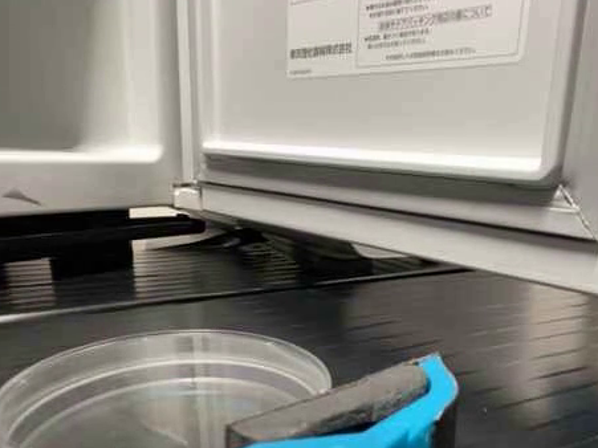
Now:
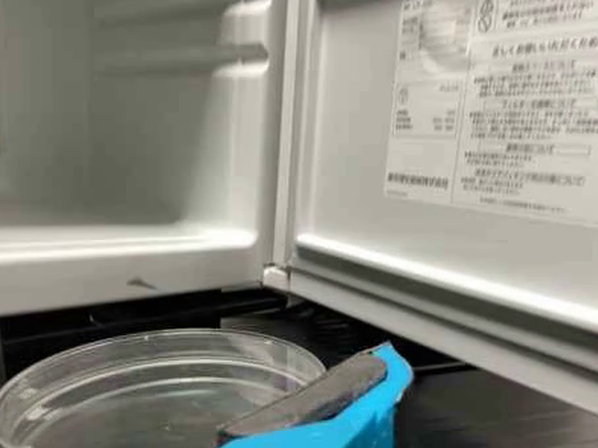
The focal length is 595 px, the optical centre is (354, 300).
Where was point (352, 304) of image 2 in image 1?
[265, 208]
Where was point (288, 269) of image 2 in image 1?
[199, 185]
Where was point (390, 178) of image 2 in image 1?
[292, 55]
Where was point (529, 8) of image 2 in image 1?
out of view
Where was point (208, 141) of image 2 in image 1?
[102, 49]
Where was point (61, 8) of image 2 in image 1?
out of view
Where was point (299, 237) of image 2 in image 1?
[205, 145]
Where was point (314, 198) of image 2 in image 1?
[218, 96]
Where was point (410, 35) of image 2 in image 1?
out of view
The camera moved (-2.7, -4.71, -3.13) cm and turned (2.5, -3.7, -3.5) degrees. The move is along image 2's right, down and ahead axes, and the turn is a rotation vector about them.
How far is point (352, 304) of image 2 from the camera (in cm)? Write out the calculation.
In image 1: (265, 208)
Lens distortion: small
Corrected for the turn = (265, 208) rotated by (-2.5, 3.7, 3.5) degrees = (309, 231)
Shift in y = 231 − 304 = -73 px
Pixels from centre = 231 − 300 = -69 px
Depth = (focal length × move down − pixels from centre × move ahead) / shift = (595 × (-4.71) − (-69) × (-3.13)) / (-73) = (-2802.45 − 215.97) / (-73) = -3018.42 / (-73) = 41.3 cm
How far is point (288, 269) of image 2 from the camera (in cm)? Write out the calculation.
In image 1: (199, 185)
Lens distortion: small
Corrected for the turn = (199, 185) rotated by (-2.5, 3.7, 3.5) degrees = (247, 205)
Shift in y = 205 − 269 = -64 px
Pixels from centre = 205 − 300 = -95 px
Depth = (focal length × move down − pixels from centre × move ahead) / shift = (595 × (-4.71) − (-95) × (-3.13)) / (-64) = (-2802.45 − 297.35) / (-64) = -3099.8 / (-64) = 48.4 cm
